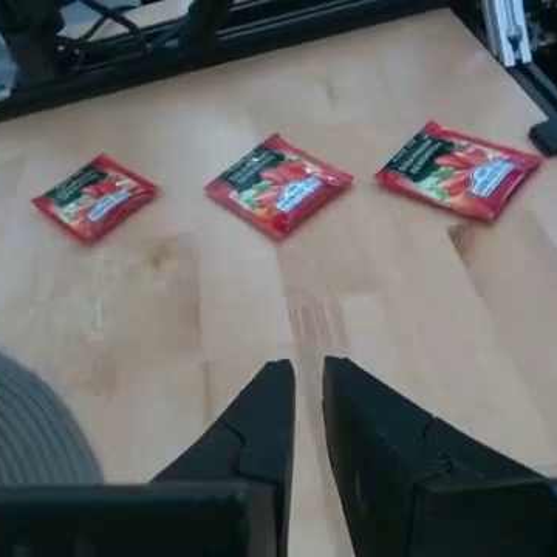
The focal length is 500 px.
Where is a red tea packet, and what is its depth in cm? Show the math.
Location: (457, 170)
Endpoints: (398, 152), (513, 188)
Size in the image = sqrt((513 - 398)^2 + (188 - 152)^2) = 121 px
Real size: about 7.1 cm
Depth = focal length * real size / size in the image = 500 * 7.1 / 121 = 29.3 cm
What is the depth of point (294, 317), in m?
0.258
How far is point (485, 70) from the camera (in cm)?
35.6
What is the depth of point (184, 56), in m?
0.440
